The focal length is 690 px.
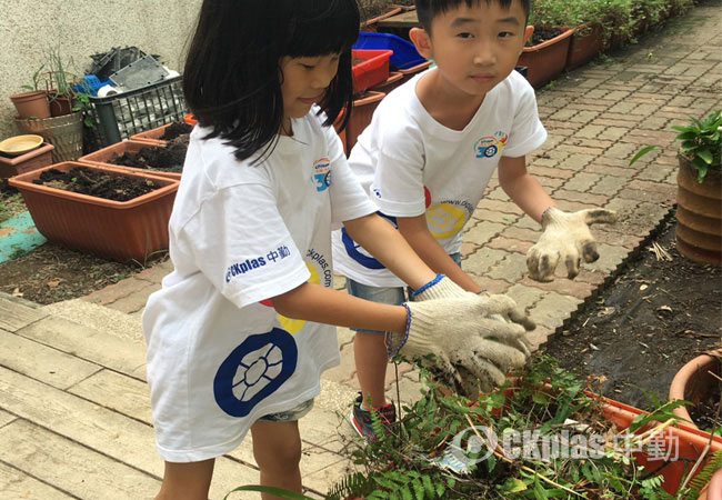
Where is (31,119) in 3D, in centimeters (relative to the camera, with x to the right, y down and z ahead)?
(-223, -88, 470)

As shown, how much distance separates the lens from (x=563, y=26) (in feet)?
22.2

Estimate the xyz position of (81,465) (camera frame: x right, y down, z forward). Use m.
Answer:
(-0.90, 0.69, 2.23)

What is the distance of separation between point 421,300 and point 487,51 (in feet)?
2.02

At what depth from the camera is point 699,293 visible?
321 centimetres

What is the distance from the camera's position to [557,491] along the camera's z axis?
1284mm

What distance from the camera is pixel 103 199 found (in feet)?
11.8

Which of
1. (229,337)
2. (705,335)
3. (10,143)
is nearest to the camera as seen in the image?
(229,337)

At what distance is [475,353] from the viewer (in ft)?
4.75

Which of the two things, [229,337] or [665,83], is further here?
[665,83]

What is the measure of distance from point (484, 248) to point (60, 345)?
7.07ft

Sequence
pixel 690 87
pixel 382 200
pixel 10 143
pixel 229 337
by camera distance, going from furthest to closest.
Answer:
pixel 690 87
pixel 10 143
pixel 382 200
pixel 229 337

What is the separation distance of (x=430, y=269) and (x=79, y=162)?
306 centimetres

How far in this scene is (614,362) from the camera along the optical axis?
2785mm

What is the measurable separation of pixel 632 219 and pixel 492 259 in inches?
36.1

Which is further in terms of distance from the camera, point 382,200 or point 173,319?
point 382,200

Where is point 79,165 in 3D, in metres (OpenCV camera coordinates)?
(-1.67, -0.50, 4.12)

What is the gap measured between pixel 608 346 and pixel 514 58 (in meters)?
1.63

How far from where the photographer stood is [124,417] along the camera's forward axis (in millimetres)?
2443

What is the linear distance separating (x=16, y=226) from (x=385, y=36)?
9.49ft

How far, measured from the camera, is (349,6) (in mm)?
1330

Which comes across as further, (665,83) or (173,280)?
(665,83)

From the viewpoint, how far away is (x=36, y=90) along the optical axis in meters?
4.77
